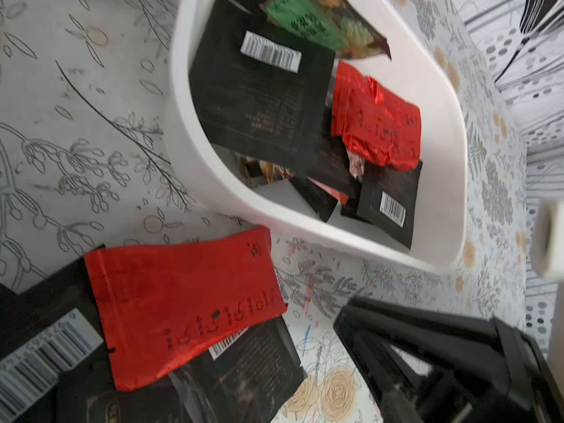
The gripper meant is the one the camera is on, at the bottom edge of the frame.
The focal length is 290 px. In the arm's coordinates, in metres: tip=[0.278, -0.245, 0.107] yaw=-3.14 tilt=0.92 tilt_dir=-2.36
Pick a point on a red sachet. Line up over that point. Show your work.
Red sachet: pixel (181, 295)
Where the gripper would land: (215, 362)
Error right in the image ~ -0.022 m
Error up in the image ~ 0.034 m
Image right, in the arm's axes = (cos(yaw), sin(yaw)) = (cos(-3.14), sin(-3.14)) = (-1.000, -0.002)
Image up, in the arm's axes = (-sin(yaw), cos(yaw)) = (0.002, -1.000)
Move = error right * image right + error up * image up = -0.022 * (-1.000, -0.002) + 0.034 * (0.002, -1.000) = (0.022, -0.034) m
Target = tip + move = (0.278, -0.245) + (0.022, -0.034) = (0.300, -0.279) m
Length of the move = sqrt(0.022**2 + (-0.034)**2) = 0.040 m
Already lined up (within 0.02 m)? 0.040 >= 0.02, so no
